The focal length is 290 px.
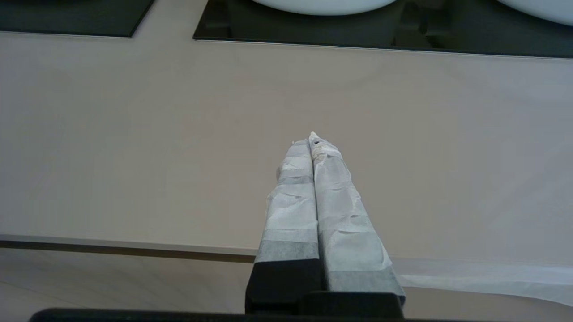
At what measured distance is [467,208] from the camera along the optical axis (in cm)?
24.2

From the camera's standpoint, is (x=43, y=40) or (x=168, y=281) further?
(x=43, y=40)

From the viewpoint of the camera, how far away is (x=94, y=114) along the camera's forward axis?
29.9 cm

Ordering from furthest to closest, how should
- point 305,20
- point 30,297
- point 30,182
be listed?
point 305,20, point 30,182, point 30,297

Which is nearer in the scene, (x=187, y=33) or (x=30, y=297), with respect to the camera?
(x=30, y=297)

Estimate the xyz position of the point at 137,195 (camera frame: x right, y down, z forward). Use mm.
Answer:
(-131, 29, 249)

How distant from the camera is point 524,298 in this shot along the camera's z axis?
21.2 centimetres

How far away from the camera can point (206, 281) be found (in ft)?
0.72

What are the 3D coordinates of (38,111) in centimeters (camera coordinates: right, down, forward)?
(-26.3, -5.4, 30.1)

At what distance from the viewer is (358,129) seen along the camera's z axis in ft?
0.94

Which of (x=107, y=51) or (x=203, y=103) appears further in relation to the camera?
(x=107, y=51)

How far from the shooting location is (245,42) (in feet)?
1.18

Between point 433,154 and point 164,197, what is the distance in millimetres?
248

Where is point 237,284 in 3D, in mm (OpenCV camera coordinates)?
(-38, 92, 217)

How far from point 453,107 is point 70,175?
0.38 m

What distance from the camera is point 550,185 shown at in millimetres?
253

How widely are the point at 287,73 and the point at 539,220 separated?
275 millimetres

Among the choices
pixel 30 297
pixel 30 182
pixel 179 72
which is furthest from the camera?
pixel 179 72

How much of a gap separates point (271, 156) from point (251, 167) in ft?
0.07

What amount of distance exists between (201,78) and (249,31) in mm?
98

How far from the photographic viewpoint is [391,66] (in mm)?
338

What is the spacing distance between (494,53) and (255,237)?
0.36 meters

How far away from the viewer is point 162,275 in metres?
0.22
